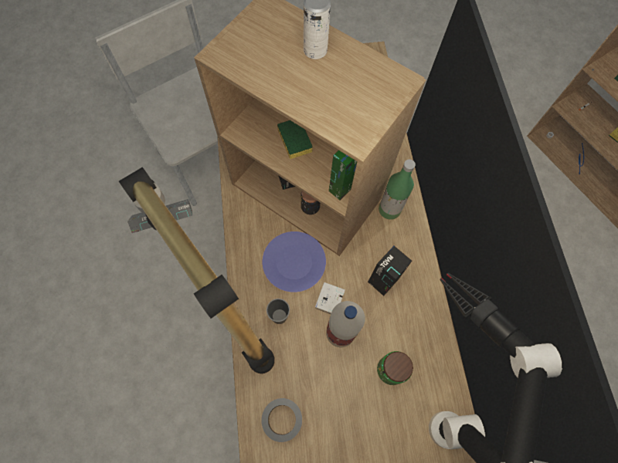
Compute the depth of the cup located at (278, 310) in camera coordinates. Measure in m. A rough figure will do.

1.4 m.

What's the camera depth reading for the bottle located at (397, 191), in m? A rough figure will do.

1.4 m.

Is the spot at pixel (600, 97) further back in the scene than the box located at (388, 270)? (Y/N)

Y.

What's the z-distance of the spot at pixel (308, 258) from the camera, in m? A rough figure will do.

1.5 m.

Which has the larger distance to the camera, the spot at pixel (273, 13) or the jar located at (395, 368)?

The jar located at (395, 368).

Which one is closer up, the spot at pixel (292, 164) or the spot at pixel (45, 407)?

The spot at pixel (292, 164).

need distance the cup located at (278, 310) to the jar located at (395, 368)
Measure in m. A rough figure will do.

0.4 m.

